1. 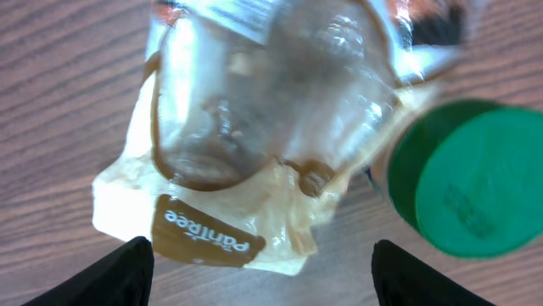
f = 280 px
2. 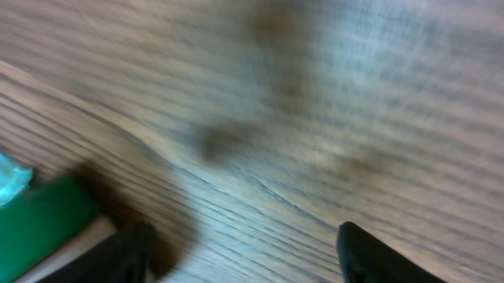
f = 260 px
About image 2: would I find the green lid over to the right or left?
Left
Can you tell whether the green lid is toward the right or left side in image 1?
Right
